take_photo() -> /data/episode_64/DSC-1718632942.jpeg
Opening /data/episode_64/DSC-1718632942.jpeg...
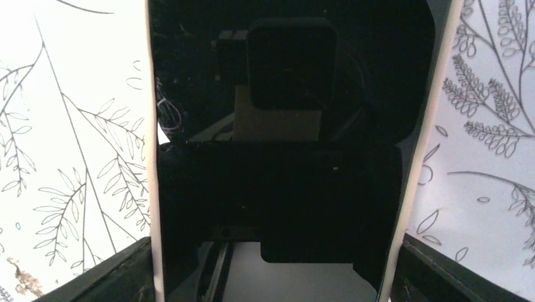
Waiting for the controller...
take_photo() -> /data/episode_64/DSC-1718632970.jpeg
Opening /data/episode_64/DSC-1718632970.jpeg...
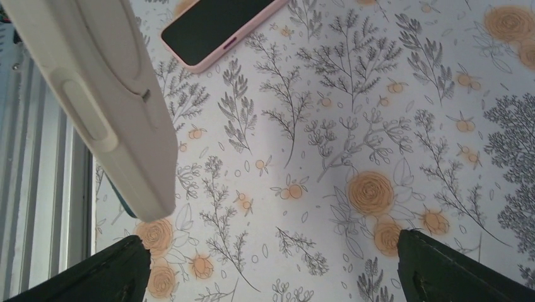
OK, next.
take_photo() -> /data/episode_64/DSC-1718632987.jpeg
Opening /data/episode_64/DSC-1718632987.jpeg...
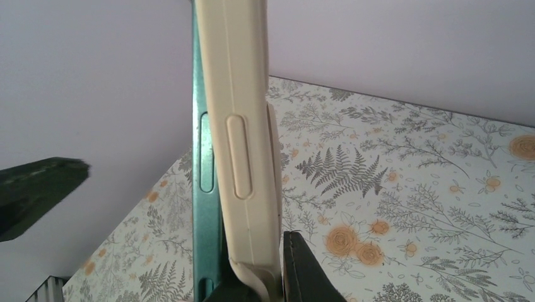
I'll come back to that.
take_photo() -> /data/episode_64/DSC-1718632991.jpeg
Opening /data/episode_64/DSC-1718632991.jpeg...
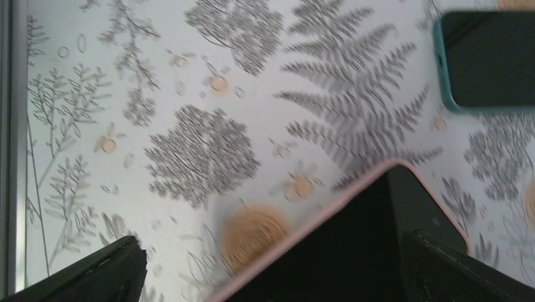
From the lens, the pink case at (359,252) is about 15.1 centimeters away.
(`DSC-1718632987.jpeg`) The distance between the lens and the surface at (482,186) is 33.7 centimeters.
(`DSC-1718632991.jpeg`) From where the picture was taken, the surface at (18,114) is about 15.0 centimeters away.
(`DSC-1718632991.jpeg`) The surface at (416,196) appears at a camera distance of 15.5 centimeters.
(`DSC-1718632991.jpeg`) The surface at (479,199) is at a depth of 17.2 centimeters.
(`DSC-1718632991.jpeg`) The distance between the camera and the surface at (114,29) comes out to 16.1 centimeters.
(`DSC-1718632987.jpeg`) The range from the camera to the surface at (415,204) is 36.2 centimeters.
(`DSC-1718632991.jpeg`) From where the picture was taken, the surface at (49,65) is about 15.5 centimeters away.
